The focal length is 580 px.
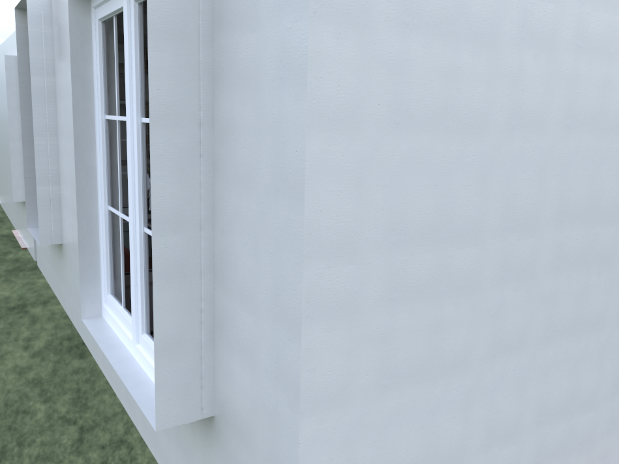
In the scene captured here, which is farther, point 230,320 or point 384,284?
point 230,320

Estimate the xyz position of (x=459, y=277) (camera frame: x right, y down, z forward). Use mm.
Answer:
(572, 172, 2218)

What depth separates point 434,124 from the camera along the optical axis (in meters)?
2.01

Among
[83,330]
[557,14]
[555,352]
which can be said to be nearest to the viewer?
[557,14]

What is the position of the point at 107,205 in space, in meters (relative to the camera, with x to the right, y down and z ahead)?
(-1.24, -0.16, 3.52)

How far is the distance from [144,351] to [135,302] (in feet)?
0.84

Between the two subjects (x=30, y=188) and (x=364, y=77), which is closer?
(x=364, y=77)

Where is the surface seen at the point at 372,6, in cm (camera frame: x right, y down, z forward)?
(20, -70, 178)

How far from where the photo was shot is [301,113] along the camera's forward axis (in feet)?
5.73

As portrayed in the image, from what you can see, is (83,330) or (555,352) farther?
(83,330)

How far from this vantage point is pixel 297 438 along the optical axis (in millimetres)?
1945

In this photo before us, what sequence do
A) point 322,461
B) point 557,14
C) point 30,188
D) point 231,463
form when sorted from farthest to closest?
1. point 30,188
2. point 231,463
3. point 557,14
4. point 322,461

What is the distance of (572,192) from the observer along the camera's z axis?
251 centimetres

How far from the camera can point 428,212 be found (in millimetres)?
2067

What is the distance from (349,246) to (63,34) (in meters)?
4.03

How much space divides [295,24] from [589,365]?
2.19m

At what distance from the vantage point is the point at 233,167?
2190 millimetres

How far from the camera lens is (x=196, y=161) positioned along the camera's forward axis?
230cm

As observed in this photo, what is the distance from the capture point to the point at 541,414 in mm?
2682

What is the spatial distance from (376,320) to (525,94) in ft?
3.47

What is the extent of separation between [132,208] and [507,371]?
1933 millimetres

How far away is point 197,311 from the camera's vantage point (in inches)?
95.5

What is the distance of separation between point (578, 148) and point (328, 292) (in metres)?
1.36
